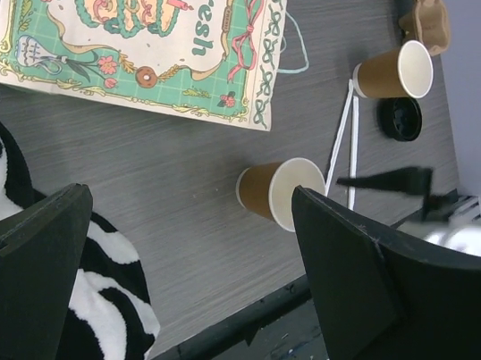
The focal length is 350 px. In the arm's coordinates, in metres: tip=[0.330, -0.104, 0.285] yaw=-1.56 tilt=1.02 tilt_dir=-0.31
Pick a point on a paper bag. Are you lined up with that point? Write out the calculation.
Paper bag: at (145, 12)
Spot straight below the gripper: (81, 177)
Offset right in the image ≈ 0.030 m
Offset up in the image ≈ 0.145 m
Image right, in the arm's axes = (cos(yaw), sin(yaw)) = (cos(-1.56), sin(-1.56)) = (0.011, -1.000)
Image up, in the arm's axes = (-sin(yaw), cos(yaw)) = (1.000, 0.011)
Move = offset right · image right + offset up · image up = 0.030 · (0.011, -1.000) + 0.145 · (1.000, 0.011) = (0.145, -0.028) m
Target = tip + move = (0.330, -0.104) + (0.145, -0.028) = (0.475, -0.132) m
Length of the move = √(0.145² + (-0.028)²) = 0.148 m
Lined up (within 0.02 m)? 0.148 ≥ 0.02, so no
